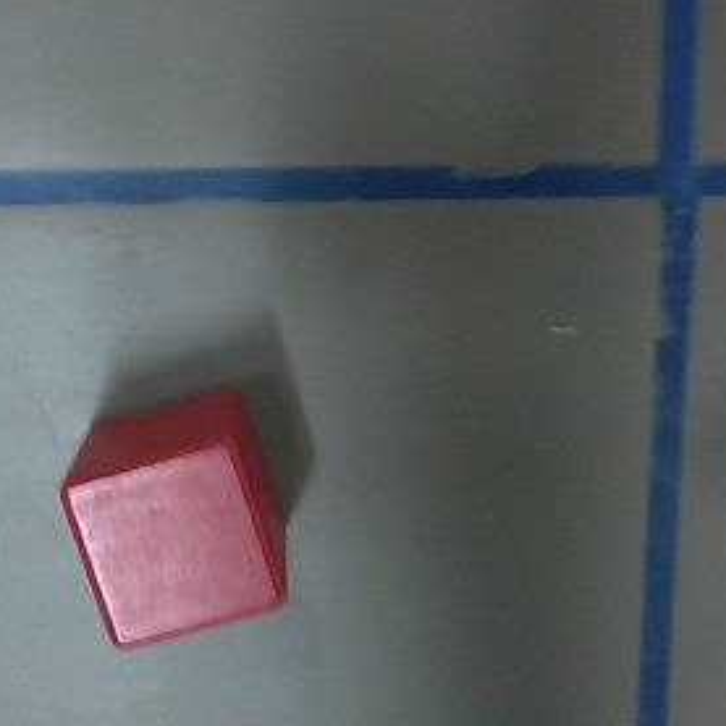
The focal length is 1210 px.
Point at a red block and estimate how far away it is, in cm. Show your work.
Position in the image: (171, 501)
Opposite edges: (147, 413), (206, 628)
Size in the image = √((206 - 147)² + (628 - 413)²) = 223 px
Real size ≈ 5.8 cm
Distance from the camera = focal length × real size / size in the image = 1210 × 5.8 / 223 = 31.5 cm
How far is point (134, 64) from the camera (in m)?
0.309
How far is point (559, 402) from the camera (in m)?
0.335
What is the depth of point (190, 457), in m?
0.303
